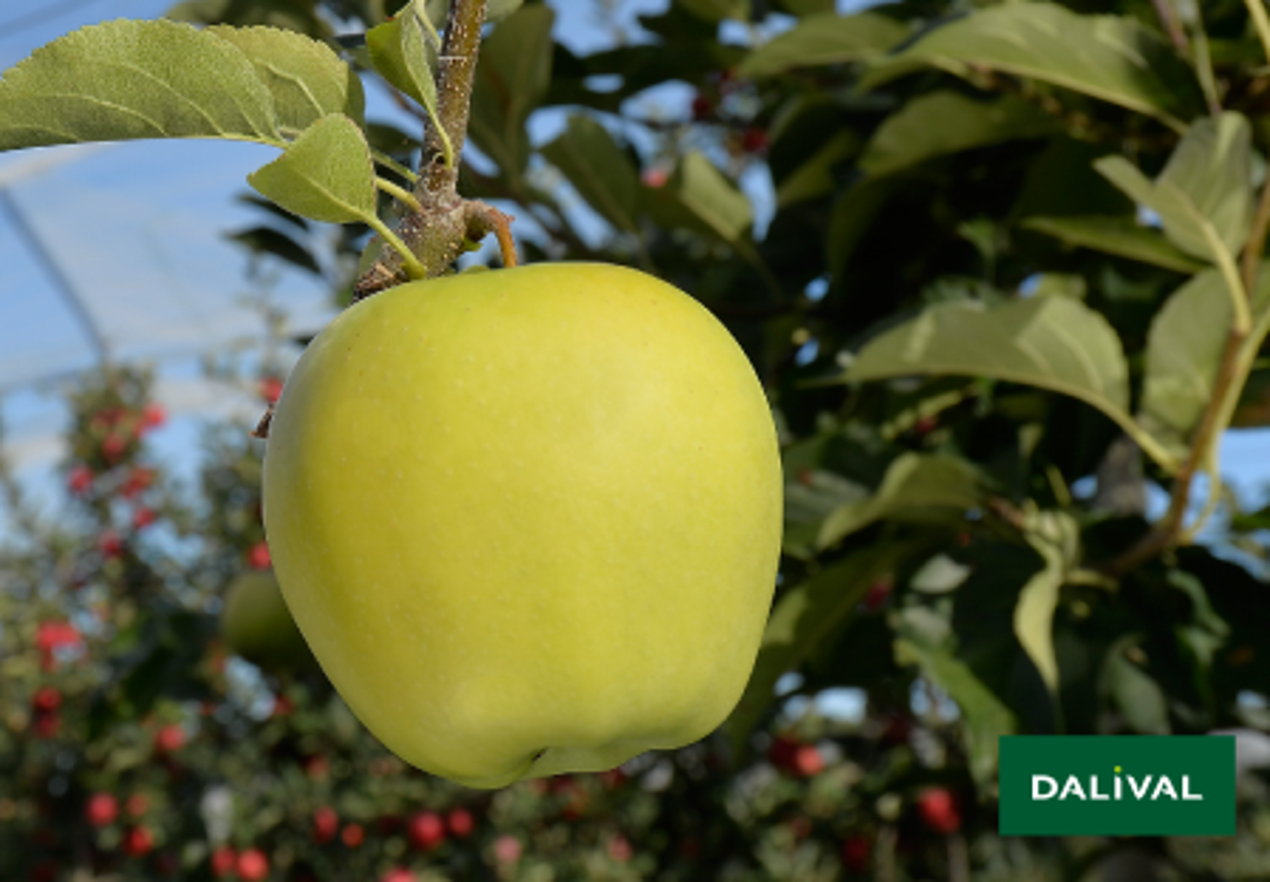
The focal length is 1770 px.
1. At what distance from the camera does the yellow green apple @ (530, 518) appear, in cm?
Measured from the camera, the yellow green apple @ (530, 518) is 28.1 cm away.
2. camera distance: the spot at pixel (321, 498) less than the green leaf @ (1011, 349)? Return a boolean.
true
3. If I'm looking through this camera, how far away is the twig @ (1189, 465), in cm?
Looking through the camera, the twig @ (1189, 465) is about 43.4 cm away.
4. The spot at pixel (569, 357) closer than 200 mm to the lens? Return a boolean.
false
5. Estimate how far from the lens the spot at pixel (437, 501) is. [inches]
From the viewpoint of this photo, the spot at pixel (437, 501) is 11.1 in away.
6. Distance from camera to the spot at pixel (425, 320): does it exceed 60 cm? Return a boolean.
false
